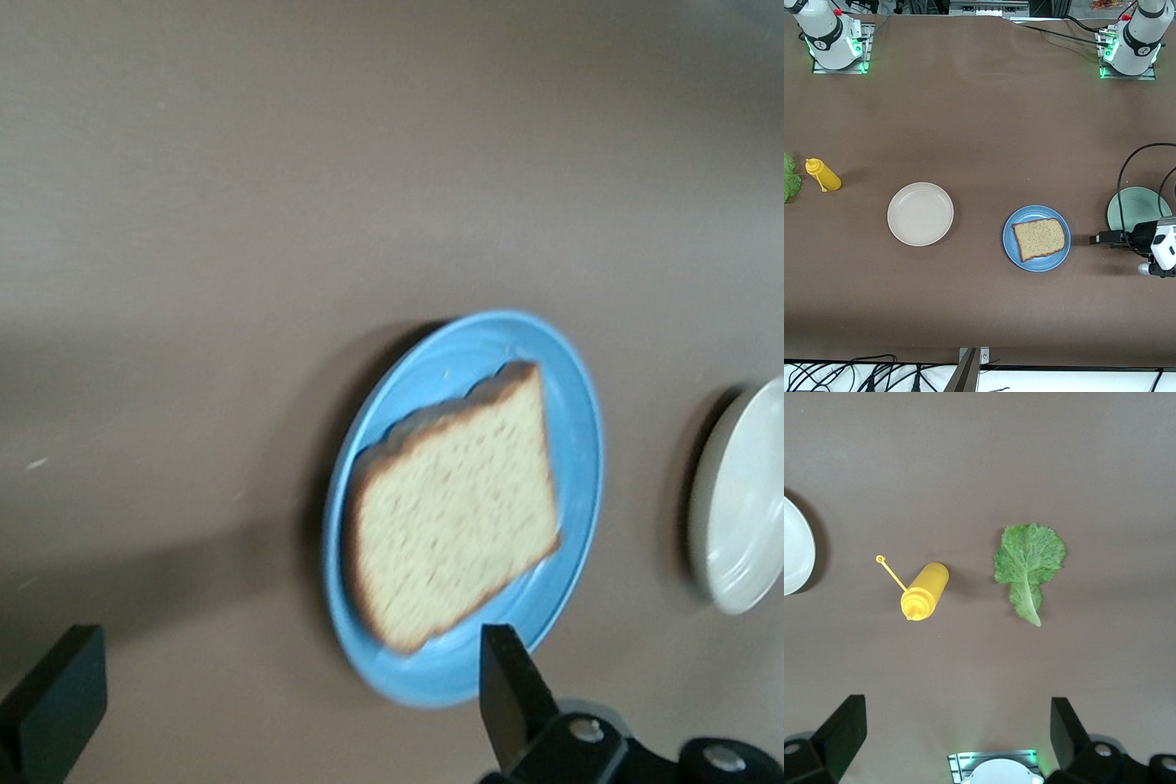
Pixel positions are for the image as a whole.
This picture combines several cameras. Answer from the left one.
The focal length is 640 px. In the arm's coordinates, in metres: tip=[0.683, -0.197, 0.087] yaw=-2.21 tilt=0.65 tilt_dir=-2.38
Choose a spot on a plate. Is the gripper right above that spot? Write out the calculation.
Plate: pixel (579, 399)
Spot straight below the gripper: (150, 522)
Gap right in the picture ≈ 0.249 m
Gap up in the picture ≈ 0.018 m
Picture right, in the arm's axes = (cos(yaw), sin(yaw)) = (cos(-2.21), sin(-2.21)) = (-0.597, -0.803)
Picture up, in the arm's axes = (-sin(yaw), cos(yaw)) = (0.803, -0.597)
Move = gap right × picture right + gap up × picture up = 0.249 × (-0.597, -0.803) + 0.018 × (0.803, -0.597) = (-0.134, -0.211) m
New position = tip + move = (0.683, -0.197) + (-0.134, -0.211) = (0.549, -0.408) m
Length of the move = √((-0.134)² + (-0.211)²) = 0.250 m
Lined up (within 0.02 m)? 0.250 ≥ 0.02, so no
